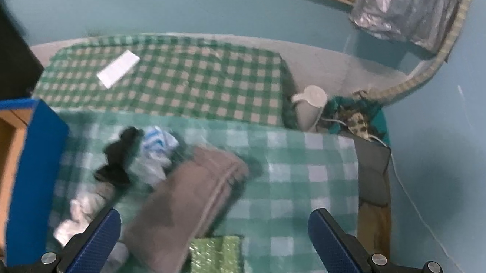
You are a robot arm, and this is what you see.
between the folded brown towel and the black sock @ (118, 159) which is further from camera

The black sock.

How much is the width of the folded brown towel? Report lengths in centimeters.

9.3 centimeters.

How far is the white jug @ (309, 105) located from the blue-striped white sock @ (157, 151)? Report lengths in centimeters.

81.9 centimeters.

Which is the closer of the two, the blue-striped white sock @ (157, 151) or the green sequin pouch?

The green sequin pouch.

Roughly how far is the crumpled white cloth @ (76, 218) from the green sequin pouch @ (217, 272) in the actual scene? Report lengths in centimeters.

23.1 centimeters.

